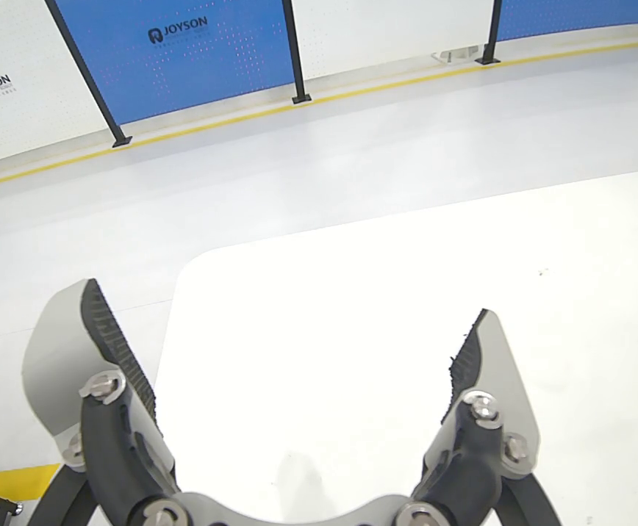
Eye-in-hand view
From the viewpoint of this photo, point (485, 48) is 2.75 m away.
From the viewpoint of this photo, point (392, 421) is 0.26 m away.
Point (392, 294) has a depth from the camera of 0.35 m.
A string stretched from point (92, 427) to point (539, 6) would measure 3.52 m.
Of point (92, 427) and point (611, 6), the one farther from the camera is point (611, 6).
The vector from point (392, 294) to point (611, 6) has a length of 3.59 m.
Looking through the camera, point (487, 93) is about 2.38 m away.
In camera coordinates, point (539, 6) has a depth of 2.61 m.
